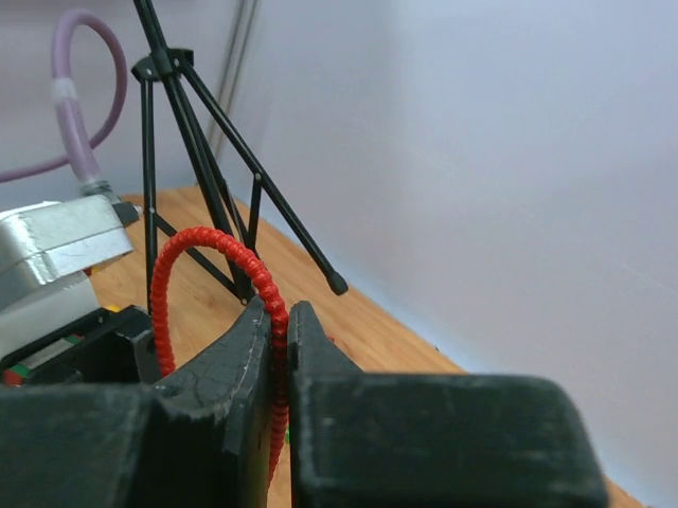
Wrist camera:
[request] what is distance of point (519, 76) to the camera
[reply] About 583 millimetres
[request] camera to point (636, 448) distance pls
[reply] About 586 millimetres
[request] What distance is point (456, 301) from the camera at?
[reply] About 685 millimetres
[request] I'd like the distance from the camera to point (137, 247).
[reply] About 630 millimetres
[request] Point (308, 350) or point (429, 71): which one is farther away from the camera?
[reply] Point (429, 71)
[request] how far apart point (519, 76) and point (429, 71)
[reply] About 121 millimetres
